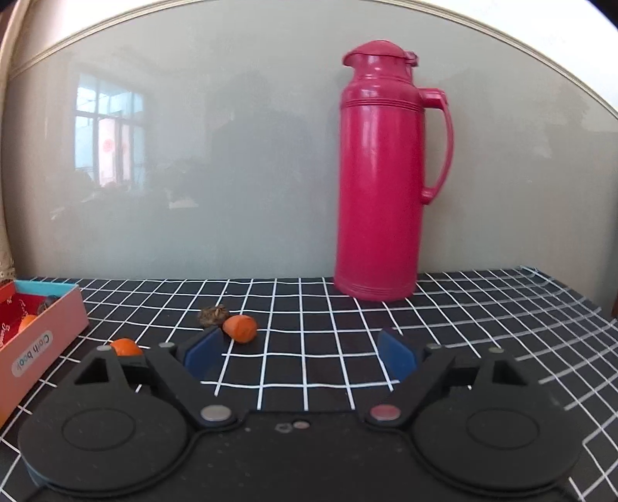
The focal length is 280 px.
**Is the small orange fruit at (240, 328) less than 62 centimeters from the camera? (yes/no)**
Yes

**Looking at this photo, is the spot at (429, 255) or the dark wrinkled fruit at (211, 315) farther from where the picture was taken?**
The spot at (429, 255)

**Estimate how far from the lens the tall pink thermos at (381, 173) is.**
36 centimeters

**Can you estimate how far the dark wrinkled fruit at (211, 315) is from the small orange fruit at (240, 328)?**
4 centimeters

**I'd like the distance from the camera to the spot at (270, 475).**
4 centimeters

